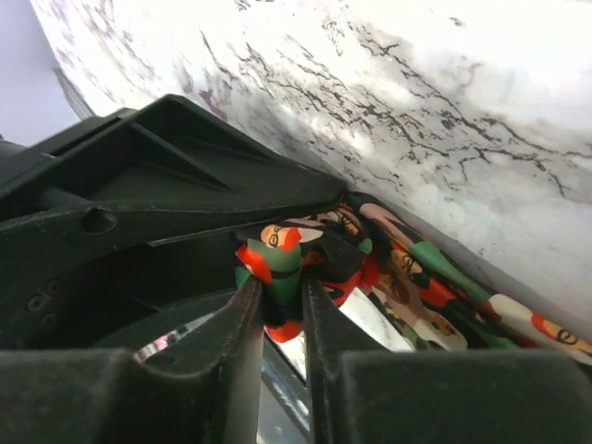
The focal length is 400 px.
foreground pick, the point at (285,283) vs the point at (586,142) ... the point at (586,142)
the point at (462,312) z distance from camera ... 116 millimeters
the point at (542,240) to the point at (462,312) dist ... 33 millimeters
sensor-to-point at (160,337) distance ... 166 millimeters
